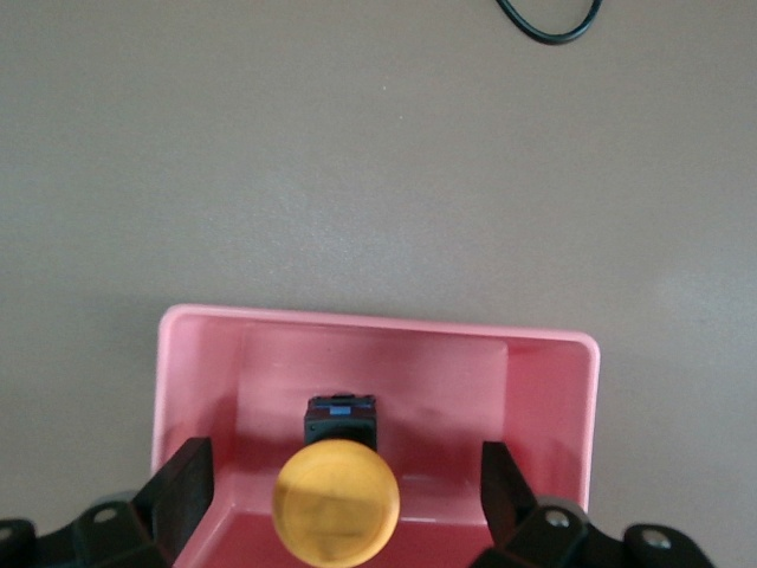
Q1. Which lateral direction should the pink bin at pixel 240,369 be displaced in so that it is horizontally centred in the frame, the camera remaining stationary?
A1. right

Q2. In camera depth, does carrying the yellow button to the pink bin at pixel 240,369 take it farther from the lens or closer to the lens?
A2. farther

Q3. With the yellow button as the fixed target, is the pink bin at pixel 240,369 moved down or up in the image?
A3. down

